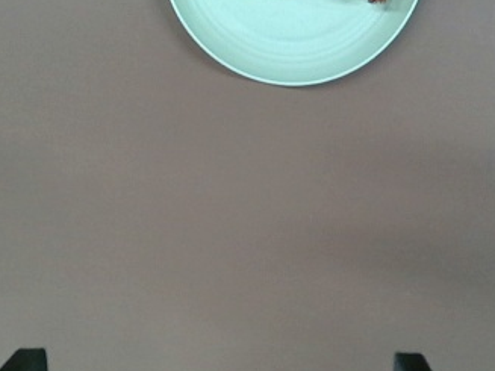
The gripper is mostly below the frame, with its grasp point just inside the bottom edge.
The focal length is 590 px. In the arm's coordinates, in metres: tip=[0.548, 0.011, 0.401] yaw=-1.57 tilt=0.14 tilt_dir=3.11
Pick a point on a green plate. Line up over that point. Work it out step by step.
Green plate: pixel (289, 52)
Where the gripper would land: (250, 107)
Offset right in the image: about 0.037 m
Offset up in the image: about 0.052 m
Image right, in the arm's axes = (cos(yaw), sin(yaw)) = (cos(-1.57), sin(-1.57)) = (0.001, -1.000)
Image up, in the arm's axes = (-sin(yaw), cos(yaw)) = (1.000, 0.001)
Move = offset right * image right + offset up * image up = 0.037 * (0.001, -1.000) + 0.052 * (1.000, 0.001) = (0.052, -0.037) m
Target = tip + move = (0.548, 0.011) + (0.052, -0.037) = (0.600, -0.026) m
Length of the move = sqrt(0.052^2 + (-0.037)^2) = 0.064 m
Lined up already (within 0.02 m)? 0.064 >= 0.02, so no
